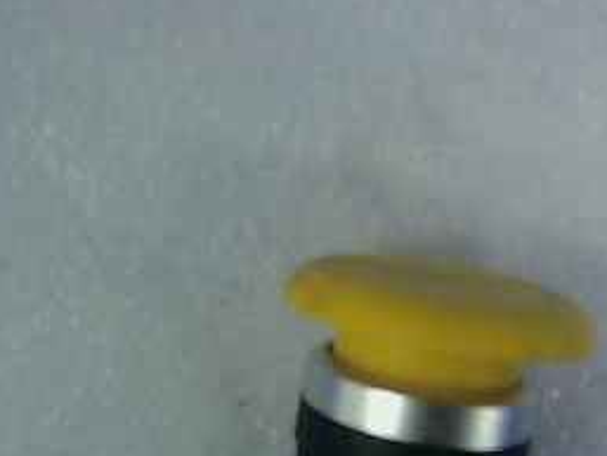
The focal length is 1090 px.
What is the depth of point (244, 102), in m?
0.154
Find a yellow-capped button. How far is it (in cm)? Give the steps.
Pixel: (433, 331)
Edges: (295, 308), (584, 356)
Span in pixels = sqrt((584 - 295)^2 + (356 - 308)^2) = 293 px
Physical span ≈ 3.4 cm
Distance = focal length * physical span / span in pixels = 1090 * 3.4 / 293 = 12.6 cm
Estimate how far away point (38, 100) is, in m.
0.154
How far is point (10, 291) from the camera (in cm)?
15.9
